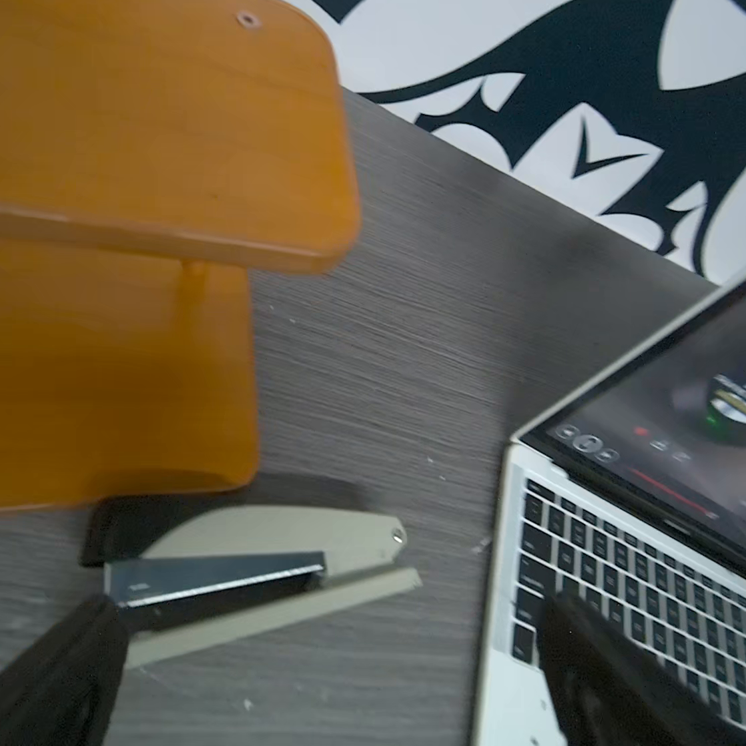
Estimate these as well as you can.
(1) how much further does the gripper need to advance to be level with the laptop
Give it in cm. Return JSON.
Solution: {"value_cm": 16.7}
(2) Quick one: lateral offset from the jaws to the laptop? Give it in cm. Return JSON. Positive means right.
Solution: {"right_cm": 26.8}
